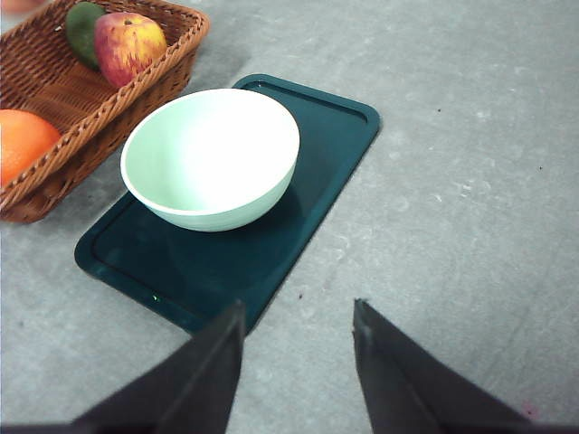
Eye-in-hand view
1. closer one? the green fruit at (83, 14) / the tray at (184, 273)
Should be the tray.
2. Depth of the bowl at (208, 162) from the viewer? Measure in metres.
That's 0.362 metres.
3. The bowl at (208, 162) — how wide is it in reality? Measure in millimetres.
I'd say 130 millimetres.
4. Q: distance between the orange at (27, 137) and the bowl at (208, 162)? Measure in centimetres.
About 14.1 centimetres apart.
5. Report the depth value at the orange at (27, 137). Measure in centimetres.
I'd say 32.7 centimetres.
